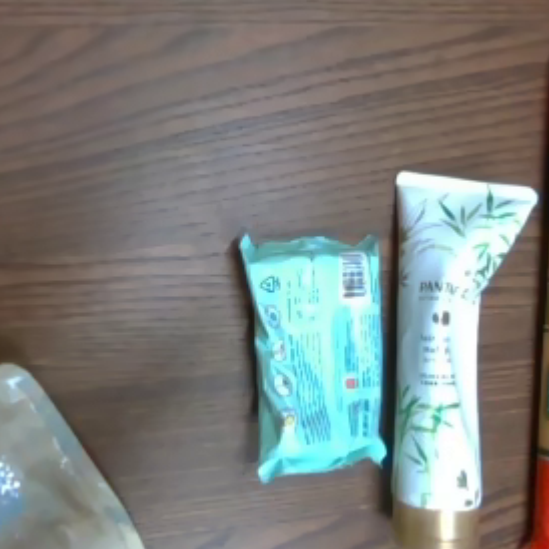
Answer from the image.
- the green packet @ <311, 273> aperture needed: 6.9 centimetres
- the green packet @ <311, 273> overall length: 12.4 centimetres
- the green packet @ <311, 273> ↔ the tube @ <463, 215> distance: 9.2 centimetres
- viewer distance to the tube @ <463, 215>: 35.8 centimetres
